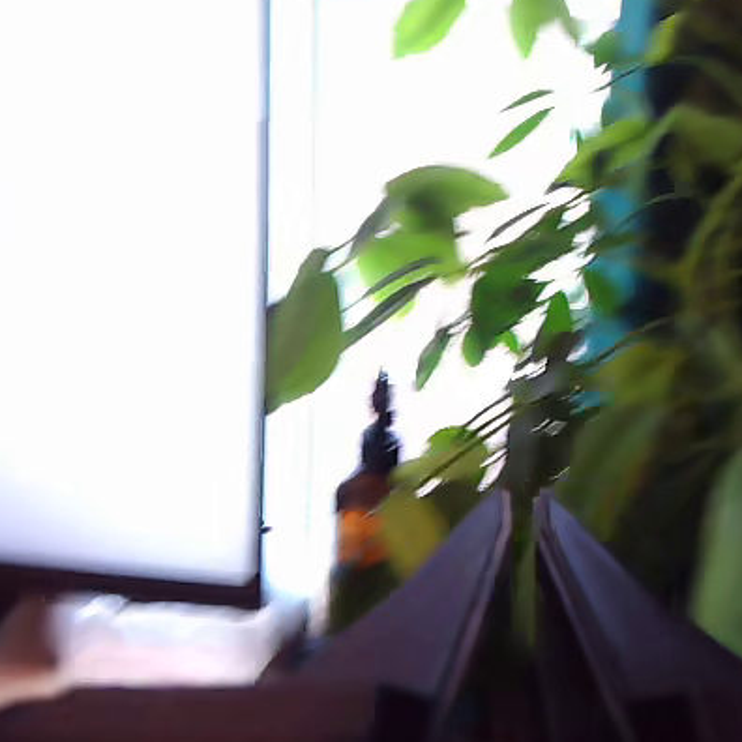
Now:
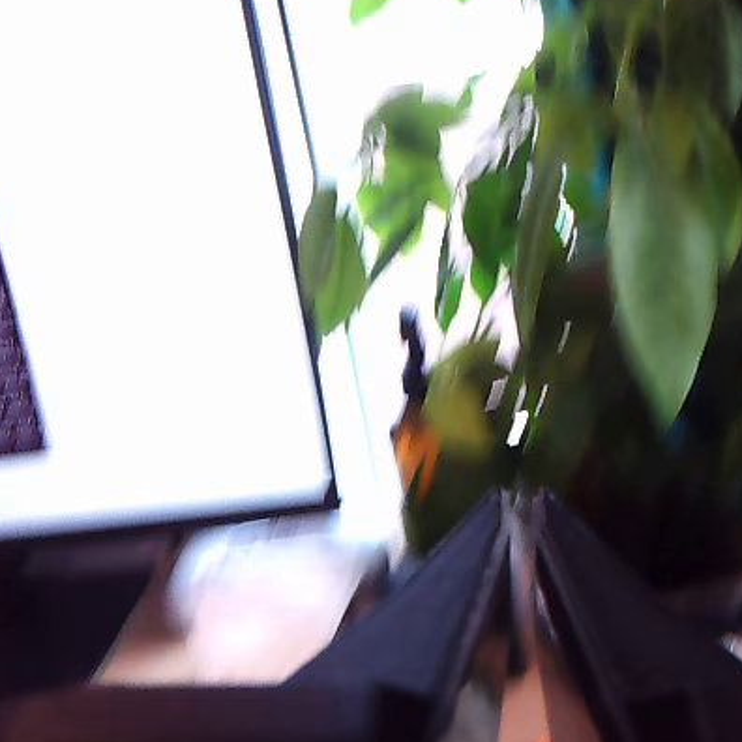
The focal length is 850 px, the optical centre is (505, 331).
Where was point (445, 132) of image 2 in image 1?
[470, 212]
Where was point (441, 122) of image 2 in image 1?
[468, 202]
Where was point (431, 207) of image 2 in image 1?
[437, 279]
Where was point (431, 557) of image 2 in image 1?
on the gripper
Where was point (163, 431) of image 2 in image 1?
[71, 477]
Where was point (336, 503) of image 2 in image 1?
[251, 594]
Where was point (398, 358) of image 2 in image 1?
[358, 419]
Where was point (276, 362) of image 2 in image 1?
[218, 431]
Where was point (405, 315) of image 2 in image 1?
[377, 378]
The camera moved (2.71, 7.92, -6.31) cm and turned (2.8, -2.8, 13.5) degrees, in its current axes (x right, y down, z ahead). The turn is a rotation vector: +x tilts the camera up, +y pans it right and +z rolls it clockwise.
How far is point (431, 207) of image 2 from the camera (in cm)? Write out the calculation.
Match in image 1: (437, 279)
Lens distortion: small
Corrected for the turn = (437, 279) rotated by (-2.8, 2.8, -13.5) degrees = (473, 333)
Parallax in y = 333 − 207 = 126 px
Pixels from centre = 333 − 331 = 2 px
Depth = (focal length × move down − pixels from centre × move ahead) ÷ parallax = (850 × 7.92 − 2 × (-6.31)) ÷ 126 = (6732 − (-12.62)) ÷ 126 = 6744.62 ÷ 126 = 53.5 cm
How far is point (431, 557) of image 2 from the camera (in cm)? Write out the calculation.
Match in image 1: it moves with the camera, so can't triangulate
Estimated depth ≈ 10.6 cm
